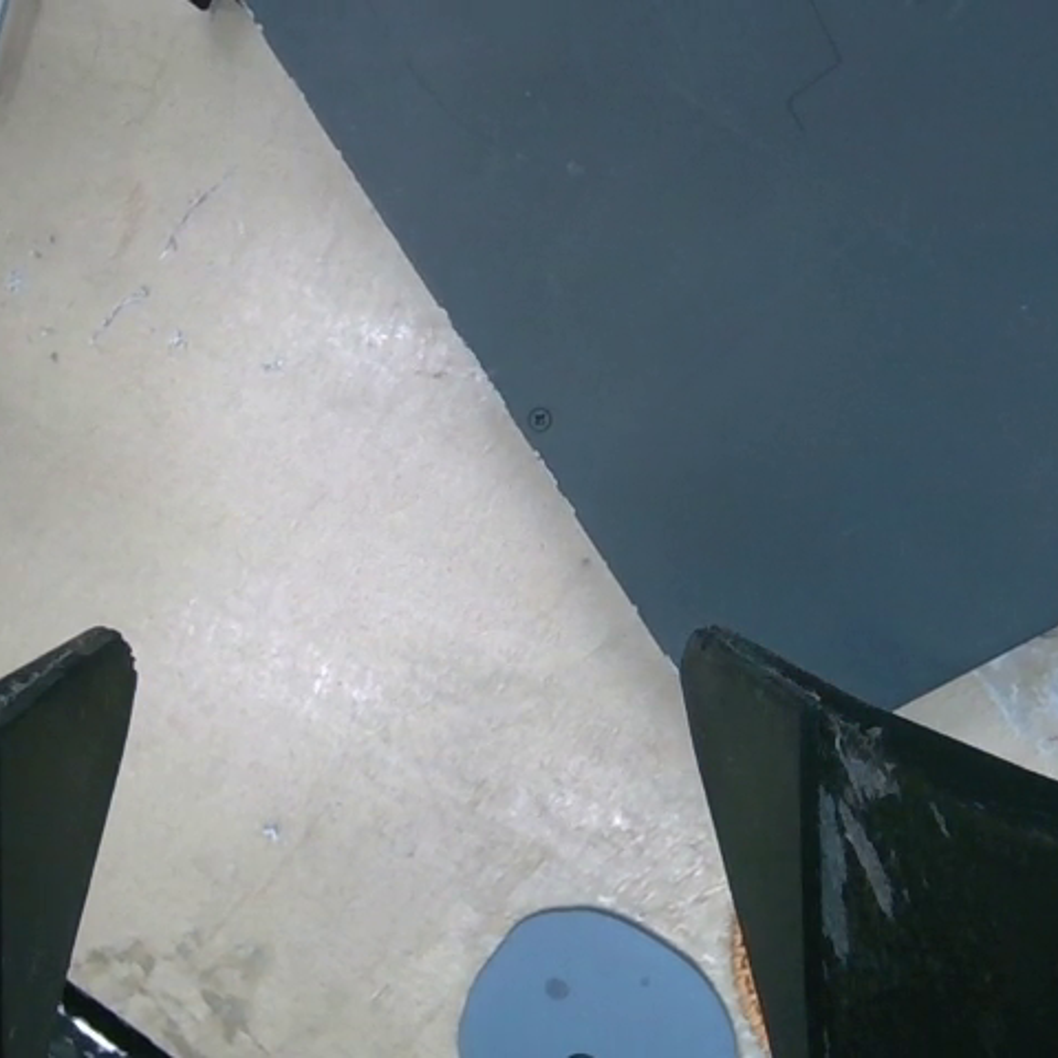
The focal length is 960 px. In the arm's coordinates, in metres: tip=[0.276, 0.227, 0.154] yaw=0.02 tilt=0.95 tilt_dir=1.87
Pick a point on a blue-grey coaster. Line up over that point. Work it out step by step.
Blue-grey coaster: at (589, 990)
Where the gripper would land: (582, 595)
Gap right in the image ≈ 0.002 m
Gap up in the image ≈ -0.118 m
Image right, in the arm's axes = (cos(yaw), sin(yaw)) = (cos(0.02), sin(0.02)) = (1.000, 0.020)
Image up, in the arm's axes = (-sin(yaw), cos(yaw)) = (-0.020, 1.000)
Move = gap right * image right + gap up * image up = 0.002 * (1.000, 0.020) + (-0.118) * (-0.020, 1.000) = (0.004, -0.118) m
Target = tip + move = (0.276, 0.227) + (0.004, -0.118) = (0.280, 0.109) m
Length of the move = sqrt(0.004^2 + (-0.118)^2) = 0.118 m
Already lined up (within 0.02 m)? 0.118 >= 0.02, so no
